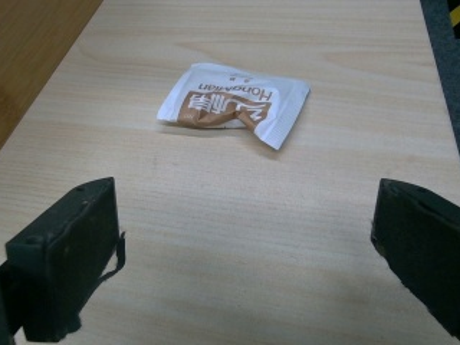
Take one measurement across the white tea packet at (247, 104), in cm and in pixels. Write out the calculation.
Actual span: about 6.7 cm
Edge pixels: (175, 86), (296, 116)
Apparent span = sqrt((296 - 175)^2 + (116 - 86)^2) = 125 px
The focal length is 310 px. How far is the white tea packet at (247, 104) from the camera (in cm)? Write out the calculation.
Depth = focal length * actual span / apparent span = 310 * 6.7 / 125 = 16.6 cm
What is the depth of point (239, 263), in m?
0.122
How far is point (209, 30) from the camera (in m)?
0.202
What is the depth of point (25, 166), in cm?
15.7
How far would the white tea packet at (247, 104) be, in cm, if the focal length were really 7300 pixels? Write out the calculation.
Depth = focal length * actual span / apparent span = 7300 * 6.7 / 125 = 391.3 cm
